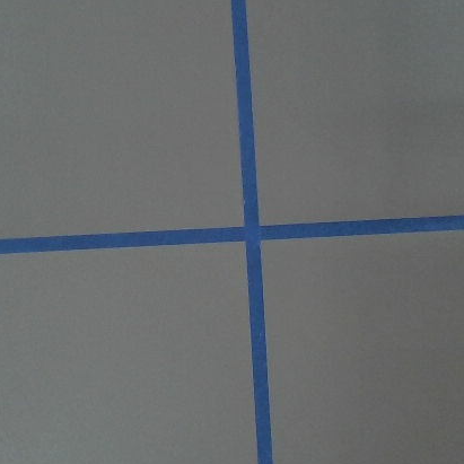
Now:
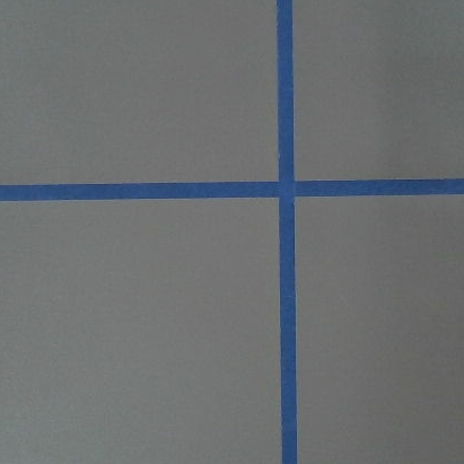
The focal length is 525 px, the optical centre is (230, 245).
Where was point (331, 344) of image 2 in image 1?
[301, 379]
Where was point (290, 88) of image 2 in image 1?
[252, 139]
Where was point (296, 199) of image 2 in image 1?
[262, 242]
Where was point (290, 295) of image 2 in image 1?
[260, 333]
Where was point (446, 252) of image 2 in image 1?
[406, 287]
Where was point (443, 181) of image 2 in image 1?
[399, 220]
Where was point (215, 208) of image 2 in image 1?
[185, 254]
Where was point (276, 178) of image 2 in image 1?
[241, 224]
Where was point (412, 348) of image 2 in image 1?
[378, 379]
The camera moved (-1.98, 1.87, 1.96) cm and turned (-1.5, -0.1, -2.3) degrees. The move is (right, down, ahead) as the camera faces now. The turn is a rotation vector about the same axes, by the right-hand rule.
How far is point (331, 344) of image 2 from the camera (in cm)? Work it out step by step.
In image 1: (301, 379)
Lens distortion: small
Corrected for the turn = (301, 379) rotated by (1.5, 0.1, 2.3) degrees = (296, 367)
Parallax in x = 296 − 331 = -35 px
Pixels from centre = 296 − 230 = 66 px
Depth = (focal length × move right − pixels from centre × move ahead) ÷ parallax = (525 × (-1.98) − 66 × 1.96) ÷ (-35) = (-1039.5 − 129.36) ÷ (-35) = -1168.86 ÷ (-35) = 33.4 cm
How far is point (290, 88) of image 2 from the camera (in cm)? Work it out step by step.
In image 1: (252, 139)
Lens distortion: small
Corrected for the turn = (252, 139) rotated by (1.5, 0.1, 2.3) degrees = (258, 126)
Parallax in y = 126 − 88 = 38 px
Pixels from centre = 126 − 245 = -119 px
Depth = (focal length × move down − pixels from centre × move ahead) ÷ parallax = (525 × 1.87 − (-119) × 1.96) ÷ 38 = (981.75 − (-233.24)) ÷ 38 = 1214.99 ÷ 38 = 32.0 cm
